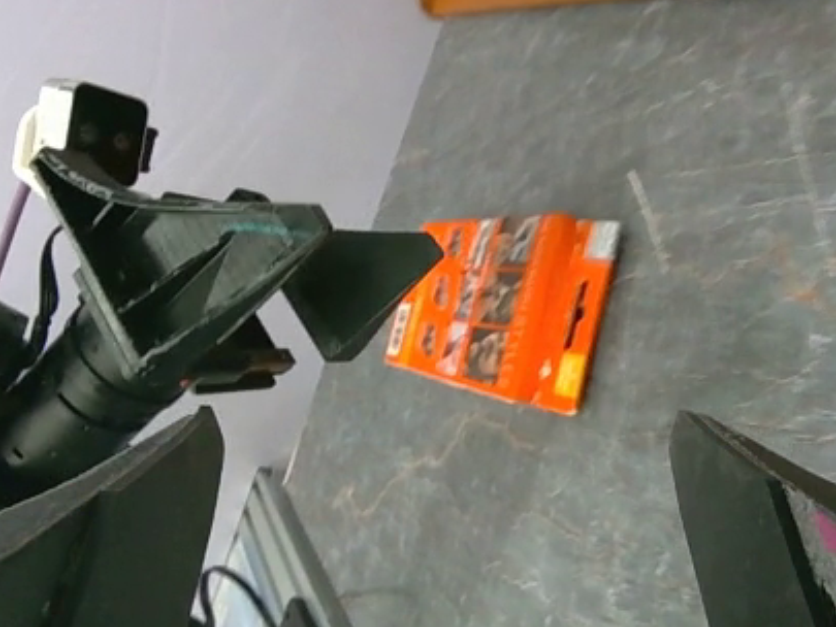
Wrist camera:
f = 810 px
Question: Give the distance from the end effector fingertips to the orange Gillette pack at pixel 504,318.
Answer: About 28.0 centimeters straight-line.

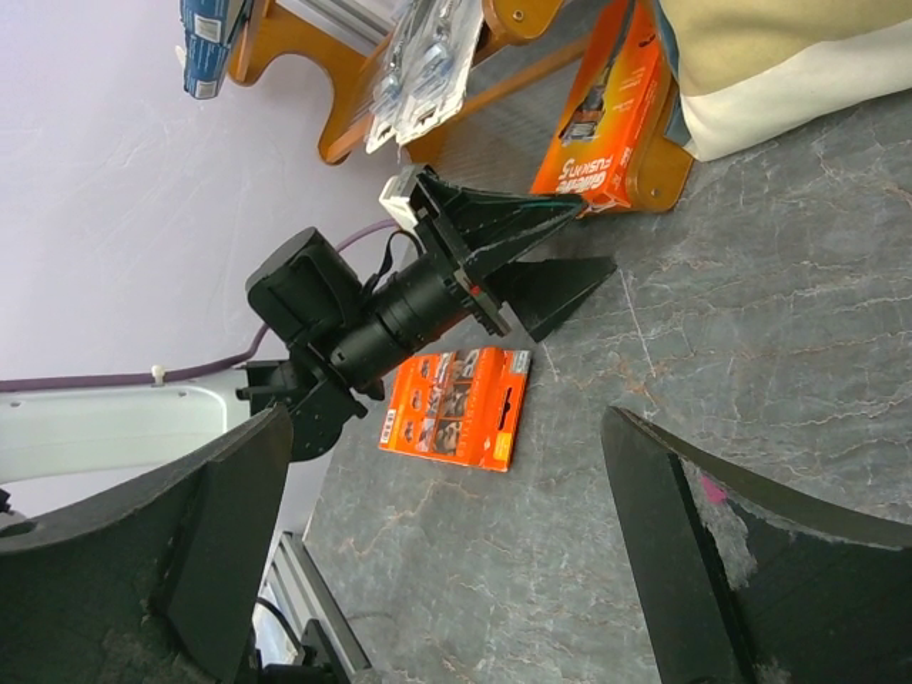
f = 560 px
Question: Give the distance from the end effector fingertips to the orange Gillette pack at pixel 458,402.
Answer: About 32.8 centimeters straight-line.

